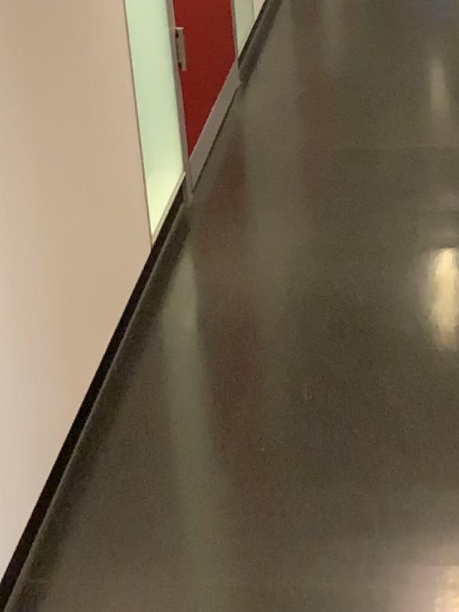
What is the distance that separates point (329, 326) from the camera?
2.84m

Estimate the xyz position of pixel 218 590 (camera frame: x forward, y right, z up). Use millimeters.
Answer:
(2120, -17, -454)

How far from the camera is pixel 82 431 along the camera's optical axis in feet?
8.16

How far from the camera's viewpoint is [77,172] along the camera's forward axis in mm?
2403

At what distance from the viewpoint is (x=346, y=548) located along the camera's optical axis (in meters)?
2.18

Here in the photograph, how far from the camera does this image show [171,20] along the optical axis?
11.4 feet

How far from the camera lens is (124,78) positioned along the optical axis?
2762 millimetres

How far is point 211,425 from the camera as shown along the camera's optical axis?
8.33 feet

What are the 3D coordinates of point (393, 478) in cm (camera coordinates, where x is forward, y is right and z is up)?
(233, 30, -31)

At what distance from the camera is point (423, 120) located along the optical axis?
392 centimetres

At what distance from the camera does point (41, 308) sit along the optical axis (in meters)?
2.25

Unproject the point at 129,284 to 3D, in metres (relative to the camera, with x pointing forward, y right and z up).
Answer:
(2.90, -0.23, 0.05)
